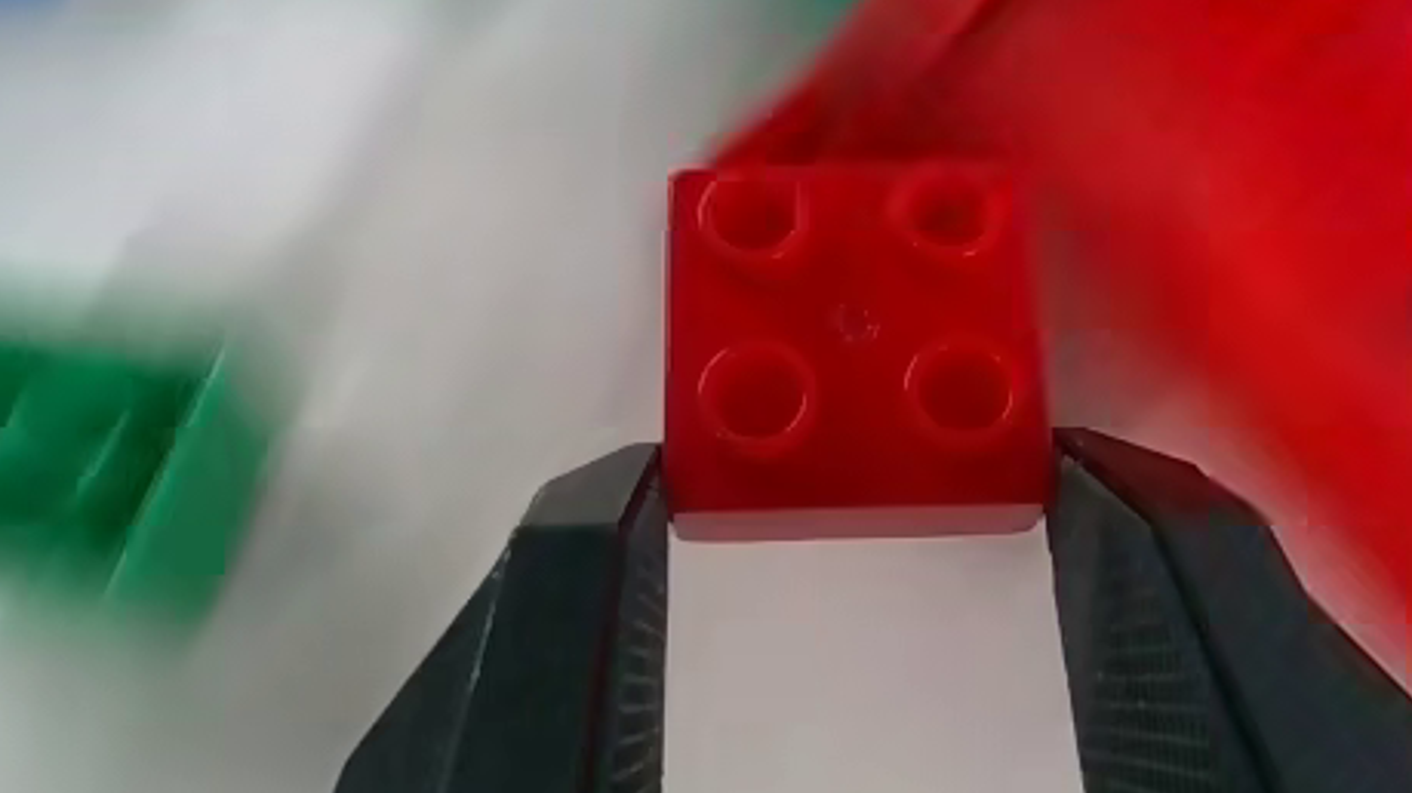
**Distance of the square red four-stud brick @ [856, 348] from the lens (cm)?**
9.7 cm.

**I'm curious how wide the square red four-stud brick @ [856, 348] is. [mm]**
I'd estimate 30 mm.

